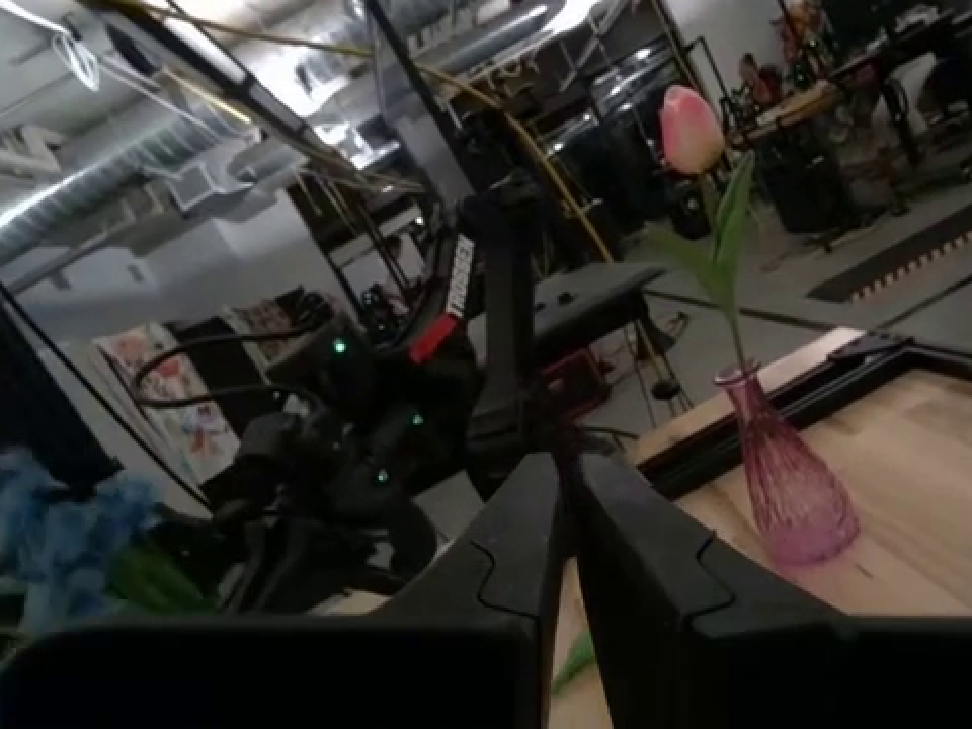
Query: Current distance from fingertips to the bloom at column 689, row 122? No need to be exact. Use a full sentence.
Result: From the fingertips, the distance to the bloom at column 689, row 122 comes to 31 centimetres.
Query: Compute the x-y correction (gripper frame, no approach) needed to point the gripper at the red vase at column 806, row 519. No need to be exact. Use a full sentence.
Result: The in-plane displacement from the gripper axis to the red vase at column 806, row 519 amounts to 20 centimetres to the right and 20 centimetres down.
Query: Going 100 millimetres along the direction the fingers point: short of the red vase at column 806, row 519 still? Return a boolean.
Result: true
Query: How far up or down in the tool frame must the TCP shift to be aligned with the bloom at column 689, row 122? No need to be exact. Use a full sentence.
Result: The gripper's vertical error to the bloom at column 689, row 122, expressed in its own frame, is 5 centimetres up.
